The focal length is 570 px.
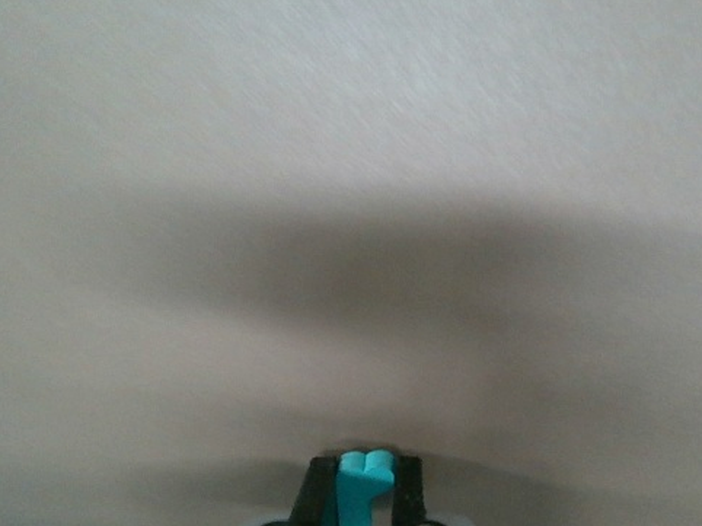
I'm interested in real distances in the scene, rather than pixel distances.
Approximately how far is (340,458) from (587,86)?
0.12m

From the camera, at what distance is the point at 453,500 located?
0.523ft

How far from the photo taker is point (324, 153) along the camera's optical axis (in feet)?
0.48

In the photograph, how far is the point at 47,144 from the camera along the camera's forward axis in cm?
15.4

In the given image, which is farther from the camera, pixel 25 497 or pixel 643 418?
pixel 25 497

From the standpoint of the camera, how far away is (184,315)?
0.518 feet

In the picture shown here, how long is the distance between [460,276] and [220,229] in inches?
2.55

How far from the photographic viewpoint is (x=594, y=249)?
143 mm

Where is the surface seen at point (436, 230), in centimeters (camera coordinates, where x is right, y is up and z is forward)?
(2.2, 0.8, 14.7)

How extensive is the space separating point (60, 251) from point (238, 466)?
0.08m

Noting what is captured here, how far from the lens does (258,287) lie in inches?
6.08

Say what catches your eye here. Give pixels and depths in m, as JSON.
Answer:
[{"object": "small teal foam letter", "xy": [354, 497], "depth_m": 0.150}]

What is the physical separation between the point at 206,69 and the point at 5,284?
8.1 cm

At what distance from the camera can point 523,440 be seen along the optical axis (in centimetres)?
15.4

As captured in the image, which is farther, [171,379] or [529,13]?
[171,379]

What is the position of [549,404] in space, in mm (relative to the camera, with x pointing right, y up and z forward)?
(55, -39, 151)

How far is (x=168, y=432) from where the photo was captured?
164 mm

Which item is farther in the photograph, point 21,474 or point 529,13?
point 21,474
